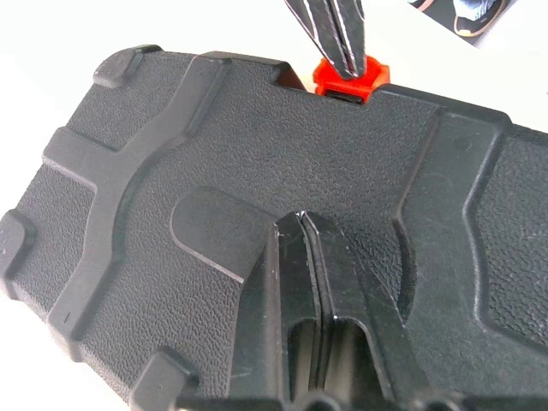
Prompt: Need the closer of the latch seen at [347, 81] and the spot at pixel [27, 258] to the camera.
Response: the latch seen at [347, 81]

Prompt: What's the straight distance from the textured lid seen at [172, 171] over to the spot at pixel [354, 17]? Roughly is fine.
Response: 86 mm

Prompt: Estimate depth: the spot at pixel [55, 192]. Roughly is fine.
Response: 161 mm

